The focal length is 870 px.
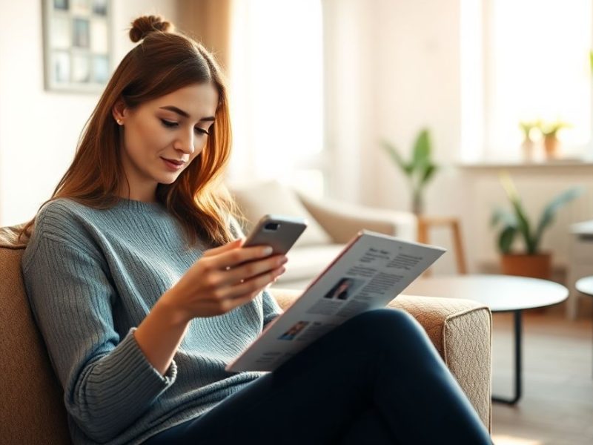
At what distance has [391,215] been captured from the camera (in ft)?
14.0

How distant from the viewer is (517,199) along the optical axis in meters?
4.74

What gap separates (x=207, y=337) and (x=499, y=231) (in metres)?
3.74

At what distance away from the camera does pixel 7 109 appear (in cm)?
423

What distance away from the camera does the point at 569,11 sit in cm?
494

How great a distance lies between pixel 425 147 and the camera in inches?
199

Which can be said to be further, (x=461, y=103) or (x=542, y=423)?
(x=461, y=103)

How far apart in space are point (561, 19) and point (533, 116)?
56cm

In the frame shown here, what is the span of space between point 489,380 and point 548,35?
3.67 metres

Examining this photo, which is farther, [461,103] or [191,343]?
[461,103]

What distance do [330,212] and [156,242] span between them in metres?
2.88

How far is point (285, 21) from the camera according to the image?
5.51 meters

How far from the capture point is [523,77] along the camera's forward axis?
16.9 ft

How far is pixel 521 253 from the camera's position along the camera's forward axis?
4728 millimetres

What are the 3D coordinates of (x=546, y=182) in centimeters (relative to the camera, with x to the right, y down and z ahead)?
(137, -22, 486)

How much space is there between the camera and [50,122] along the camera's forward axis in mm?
4462

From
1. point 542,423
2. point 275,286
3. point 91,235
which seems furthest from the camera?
point 275,286

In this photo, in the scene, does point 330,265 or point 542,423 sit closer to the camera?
point 330,265

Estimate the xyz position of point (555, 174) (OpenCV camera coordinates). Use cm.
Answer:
(143, -26, 490)

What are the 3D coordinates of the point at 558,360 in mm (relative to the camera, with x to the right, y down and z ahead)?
(1031, 546, 3505)

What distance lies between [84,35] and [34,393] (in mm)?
3636

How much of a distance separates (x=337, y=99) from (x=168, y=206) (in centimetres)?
405

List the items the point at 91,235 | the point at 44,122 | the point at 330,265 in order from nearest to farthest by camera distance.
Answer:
the point at 330,265
the point at 91,235
the point at 44,122
